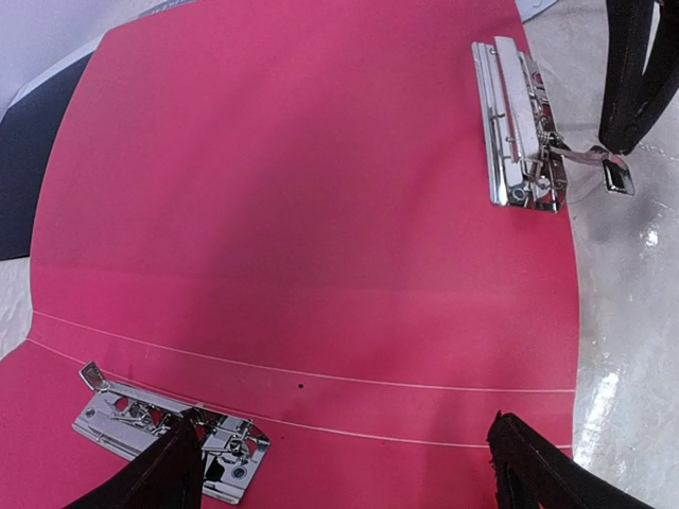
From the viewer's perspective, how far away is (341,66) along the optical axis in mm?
177

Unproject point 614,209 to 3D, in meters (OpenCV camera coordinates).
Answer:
(0.115, -0.019, 0.127)

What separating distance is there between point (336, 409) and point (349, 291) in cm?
4.5

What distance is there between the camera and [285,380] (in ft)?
0.458

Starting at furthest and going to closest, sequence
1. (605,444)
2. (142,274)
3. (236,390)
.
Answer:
(142,274) → (236,390) → (605,444)

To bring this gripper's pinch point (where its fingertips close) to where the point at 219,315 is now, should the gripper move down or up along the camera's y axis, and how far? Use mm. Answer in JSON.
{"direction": "up", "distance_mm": 25}

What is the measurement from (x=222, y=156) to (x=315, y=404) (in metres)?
0.123

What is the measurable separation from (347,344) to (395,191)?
6.3cm

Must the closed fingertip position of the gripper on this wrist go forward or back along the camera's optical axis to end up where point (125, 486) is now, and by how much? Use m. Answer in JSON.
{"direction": "back", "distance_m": 0.036}

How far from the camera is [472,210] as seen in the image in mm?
138

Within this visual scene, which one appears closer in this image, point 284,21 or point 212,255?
point 212,255

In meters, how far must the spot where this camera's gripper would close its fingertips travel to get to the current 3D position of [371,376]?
0.039

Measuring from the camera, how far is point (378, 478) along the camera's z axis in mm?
110

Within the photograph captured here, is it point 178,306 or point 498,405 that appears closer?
point 498,405

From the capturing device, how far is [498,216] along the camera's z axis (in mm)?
135

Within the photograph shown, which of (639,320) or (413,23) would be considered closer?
(639,320)

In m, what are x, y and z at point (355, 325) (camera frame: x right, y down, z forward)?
(0.006, 0.026, 0.138)

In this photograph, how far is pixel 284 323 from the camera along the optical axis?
0.478ft

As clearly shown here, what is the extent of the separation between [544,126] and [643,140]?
0.197 feet

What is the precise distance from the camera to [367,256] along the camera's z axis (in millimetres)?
143

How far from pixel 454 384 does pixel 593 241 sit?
0.260ft

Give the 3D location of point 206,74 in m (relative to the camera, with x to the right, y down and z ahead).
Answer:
(-0.079, -0.107, 0.195)

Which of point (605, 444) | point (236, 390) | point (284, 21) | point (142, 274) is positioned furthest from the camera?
point (284, 21)

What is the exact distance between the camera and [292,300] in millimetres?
147

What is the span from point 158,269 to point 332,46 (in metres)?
0.148

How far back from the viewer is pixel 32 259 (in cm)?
20.1

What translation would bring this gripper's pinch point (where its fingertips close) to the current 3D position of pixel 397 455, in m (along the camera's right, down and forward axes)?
(0.018, 0.018, 0.021)
